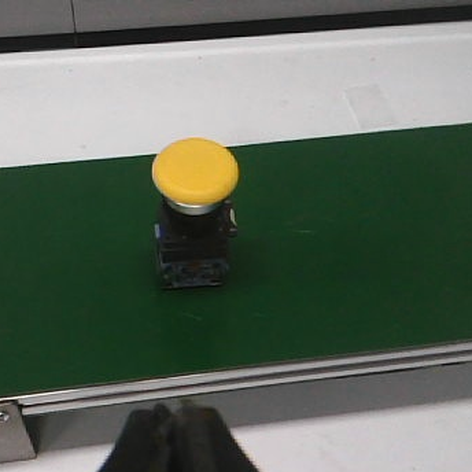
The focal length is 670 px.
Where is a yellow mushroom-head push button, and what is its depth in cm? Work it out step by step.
Pixel: (194, 170)
Endpoints: (159, 212), (233, 212)
Size in the image = 233 - 159 = 74 px
Physical size: about 3.3 cm
Distance = focal length * physical size / size in the image = 670 * 3.3 / 74 = 29.9 cm
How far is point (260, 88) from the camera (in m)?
0.541
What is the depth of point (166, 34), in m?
0.572
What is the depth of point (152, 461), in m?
0.098
